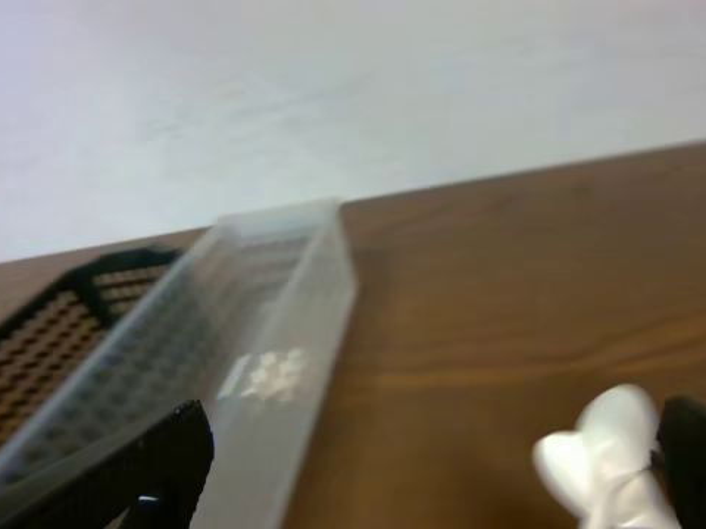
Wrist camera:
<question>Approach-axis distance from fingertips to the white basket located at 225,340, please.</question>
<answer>10.7 in</answer>
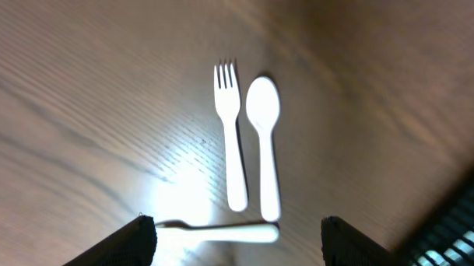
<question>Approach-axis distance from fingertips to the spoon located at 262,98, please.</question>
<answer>7.1 in</answer>
